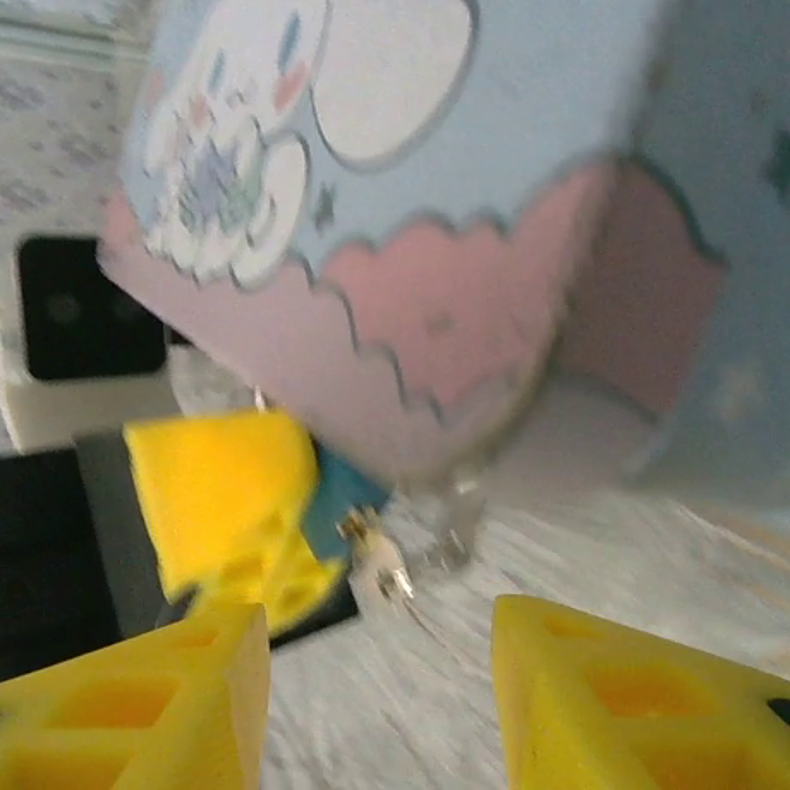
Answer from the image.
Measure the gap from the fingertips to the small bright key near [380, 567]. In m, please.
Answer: Distance is 0.03 m.
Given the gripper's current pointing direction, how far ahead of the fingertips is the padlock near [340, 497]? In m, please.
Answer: Roughly 0.03 m.
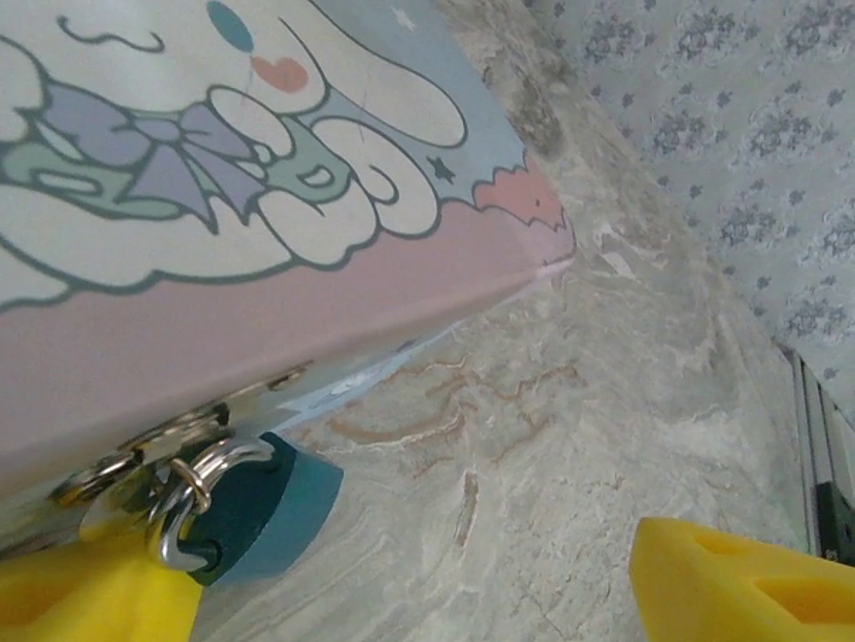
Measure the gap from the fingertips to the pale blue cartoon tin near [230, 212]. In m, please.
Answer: Distance is 0.06 m.
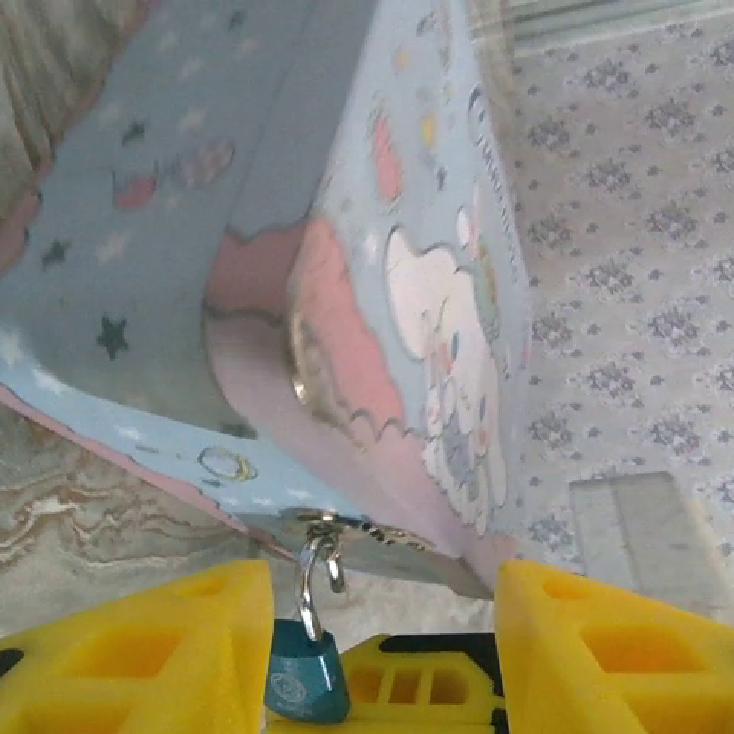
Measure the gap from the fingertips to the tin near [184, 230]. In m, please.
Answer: Distance is 0.06 m.
